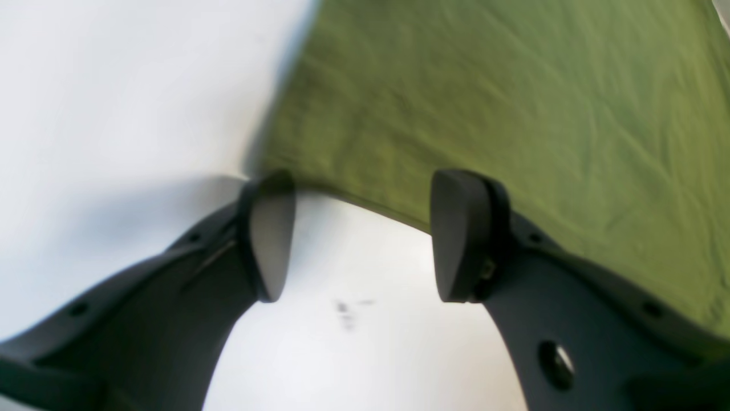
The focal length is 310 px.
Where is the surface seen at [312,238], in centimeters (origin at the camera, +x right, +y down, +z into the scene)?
(-2.4, 1.3, 13.0)

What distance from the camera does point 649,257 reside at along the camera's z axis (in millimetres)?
239

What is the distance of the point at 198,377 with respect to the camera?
72mm

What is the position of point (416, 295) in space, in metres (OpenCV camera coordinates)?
(0.022, 0.041, 0.147)

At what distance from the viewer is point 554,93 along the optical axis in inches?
8.25

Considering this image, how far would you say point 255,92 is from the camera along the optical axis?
127mm

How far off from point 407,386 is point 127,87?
163 millimetres

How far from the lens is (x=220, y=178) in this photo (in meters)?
0.12

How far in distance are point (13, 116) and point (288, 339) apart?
0.12 metres

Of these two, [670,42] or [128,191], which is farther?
[670,42]

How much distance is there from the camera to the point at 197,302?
0.229 ft

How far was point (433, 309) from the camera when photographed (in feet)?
0.49

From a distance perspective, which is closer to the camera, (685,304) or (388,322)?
(388,322)

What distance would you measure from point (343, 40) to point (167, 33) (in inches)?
2.85

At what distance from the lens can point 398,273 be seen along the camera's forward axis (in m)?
0.14

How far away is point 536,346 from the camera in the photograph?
72mm

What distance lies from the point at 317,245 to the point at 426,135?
80 mm

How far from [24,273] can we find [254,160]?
0.256 ft

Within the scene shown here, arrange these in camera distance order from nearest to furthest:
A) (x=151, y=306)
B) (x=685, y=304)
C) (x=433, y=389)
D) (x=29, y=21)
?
(x=151, y=306)
(x=29, y=21)
(x=433, y=389)
(x=685, y=304)

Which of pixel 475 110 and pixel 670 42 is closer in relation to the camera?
pixel 475 110

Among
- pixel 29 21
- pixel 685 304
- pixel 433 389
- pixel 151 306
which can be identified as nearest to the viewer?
pixel 151 306

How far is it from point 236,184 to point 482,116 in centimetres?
13.8

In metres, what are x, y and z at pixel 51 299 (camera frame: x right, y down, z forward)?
(-0.100, 0.028, 0.095)
